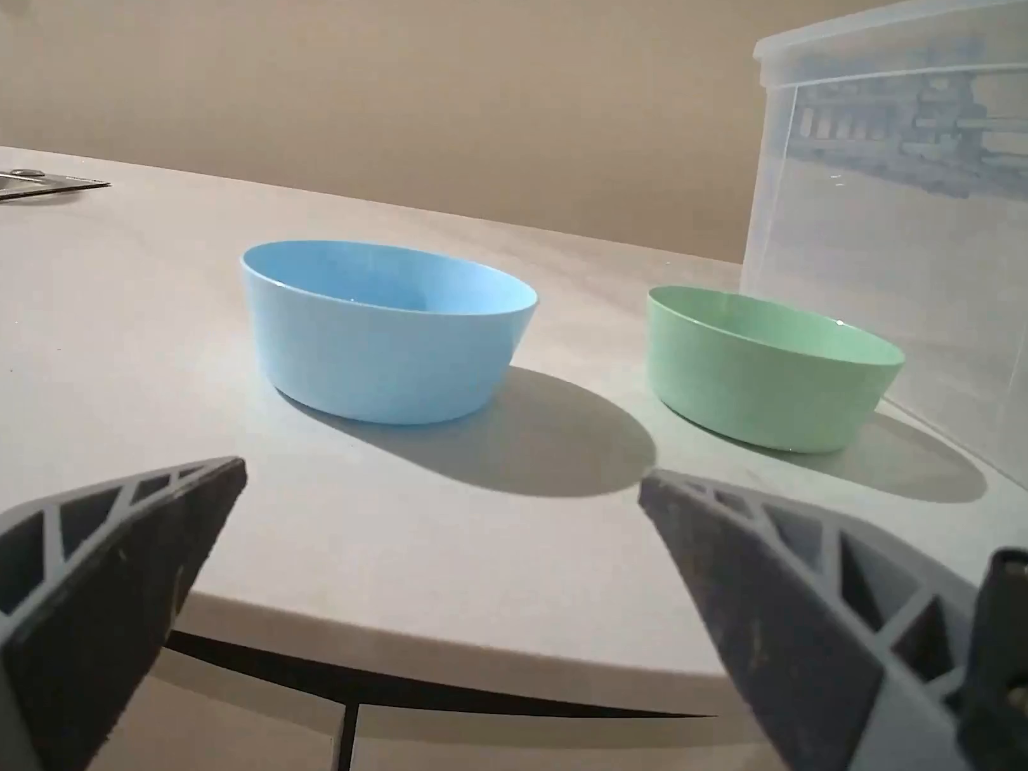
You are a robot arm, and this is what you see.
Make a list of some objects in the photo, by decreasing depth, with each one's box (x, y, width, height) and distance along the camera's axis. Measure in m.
1. green bowl: [647, 286, 257, 167]; 0.236 m
2. light blue bowl: [242, 241, 296, 184]; 0.195 m

